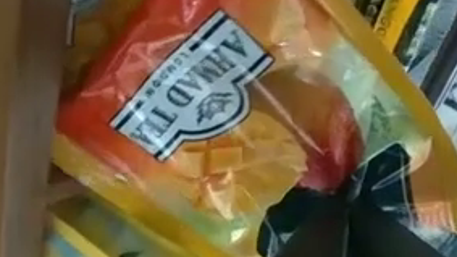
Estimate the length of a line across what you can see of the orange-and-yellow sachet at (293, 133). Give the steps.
Actual size ≈ 5.0 cm
Endpoints: (208, 242), (372, 32)
Size in the image = √((372 − 208)² + (242 − 32)²) = 266 px
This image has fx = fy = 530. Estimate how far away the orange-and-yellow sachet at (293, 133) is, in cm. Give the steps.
Distance = focal length × actual size / size in the image = 530 × 5.0 / 266 = 10.0 cm
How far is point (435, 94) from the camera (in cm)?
42.3
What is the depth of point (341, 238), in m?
0.09
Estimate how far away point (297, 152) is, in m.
0.10
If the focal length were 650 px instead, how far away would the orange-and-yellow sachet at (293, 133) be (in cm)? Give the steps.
Distance = focal length × actual size / size in the image = 650 × 5.0 / 266 = 12.2 cm
